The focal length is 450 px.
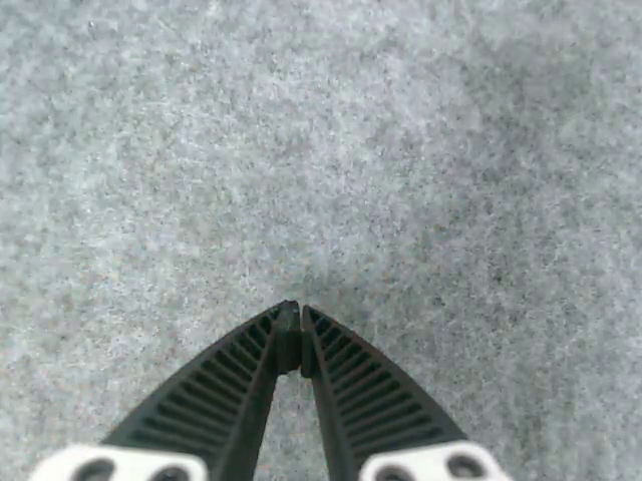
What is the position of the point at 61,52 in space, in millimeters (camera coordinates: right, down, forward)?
(-85, -60, 143)

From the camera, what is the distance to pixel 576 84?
14.8 centimetres

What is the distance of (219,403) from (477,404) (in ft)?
0.271

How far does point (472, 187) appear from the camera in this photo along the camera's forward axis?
5.65 inches

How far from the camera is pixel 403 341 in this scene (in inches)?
5.42

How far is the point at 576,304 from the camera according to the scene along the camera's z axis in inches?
5.55

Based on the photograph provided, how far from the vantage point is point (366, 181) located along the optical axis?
14.2 centimetres

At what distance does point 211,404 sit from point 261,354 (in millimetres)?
19

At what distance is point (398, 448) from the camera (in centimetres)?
8.0

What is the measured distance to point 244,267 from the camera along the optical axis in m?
0.139

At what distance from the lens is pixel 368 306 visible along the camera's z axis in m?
0.138

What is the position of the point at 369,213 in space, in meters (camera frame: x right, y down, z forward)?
(0.012, -0.008, 0.141)

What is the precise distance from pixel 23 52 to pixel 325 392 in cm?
14.1

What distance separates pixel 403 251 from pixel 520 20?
86 millimetres

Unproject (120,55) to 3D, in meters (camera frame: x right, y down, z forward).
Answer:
(-0.067, -0.059, 0.144)

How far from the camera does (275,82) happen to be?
0.475ft

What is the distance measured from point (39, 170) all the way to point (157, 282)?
5.0 centimetres

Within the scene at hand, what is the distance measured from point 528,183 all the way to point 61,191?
14.5 cm
